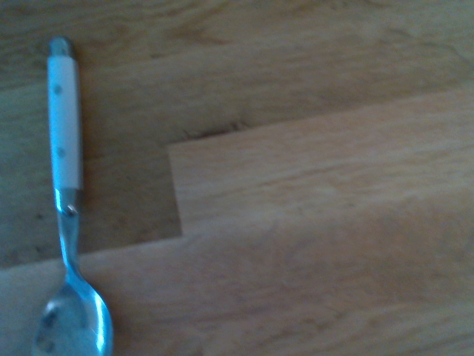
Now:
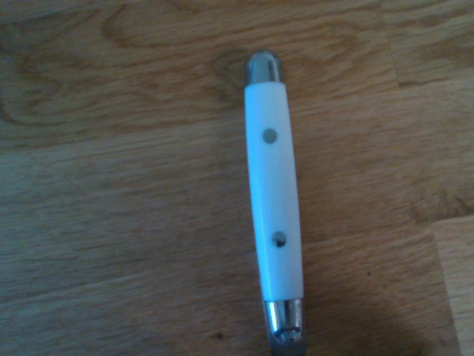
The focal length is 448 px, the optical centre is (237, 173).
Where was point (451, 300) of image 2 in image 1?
[177, 193]
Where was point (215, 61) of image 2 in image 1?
[40, 45]
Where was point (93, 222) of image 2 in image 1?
out of view
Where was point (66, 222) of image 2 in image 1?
out of view
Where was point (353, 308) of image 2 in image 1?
[117, 198]
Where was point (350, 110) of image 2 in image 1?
[122, 74]
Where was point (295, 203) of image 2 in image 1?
[71, 134]
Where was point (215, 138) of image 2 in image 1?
[39, 95]
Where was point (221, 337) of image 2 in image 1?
[41, 217]
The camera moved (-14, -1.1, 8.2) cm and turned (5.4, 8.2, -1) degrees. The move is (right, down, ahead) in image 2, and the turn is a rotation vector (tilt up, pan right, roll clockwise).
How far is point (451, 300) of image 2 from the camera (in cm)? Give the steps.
Same point in image 1: (177, 193)
Lens distortion: small
Without the rotation = (177, 193) rotated by (-5.4, -8.2, 1) degrees = (108, 235)
Parallax in x = 108 − 451 = -343 px
Pixels from centre = 108 − 237 = -129 px
Depth = (focal length × move right − pixels from centre × move ahead) / parallax = (448 × (-14) − (-129) × 8.2) / (-343) = (-6272 − (-1057.8)) / (-343) = -5214.2 / (-343) = 15.2 cm
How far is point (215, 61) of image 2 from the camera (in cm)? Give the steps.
Same point in image 1: (40, 45)
Lens distortion: small
Without the rotation = (40, 45) rotated by (-5.4, -8.2, 1) degrees = (-34, 78)
Parallax in x = -34 − 215 = -249 px
Pixels from centre = -34 − 237 = -271 px
Depth = (focal length × move right − pixels from centre × move ahead) / parallax = (448 × (-14) − (-271) × 8.2) / (-249) = (-6272 − (-2222.2)) / (-249) = -4049.8 / (-249) = 16.3 cm
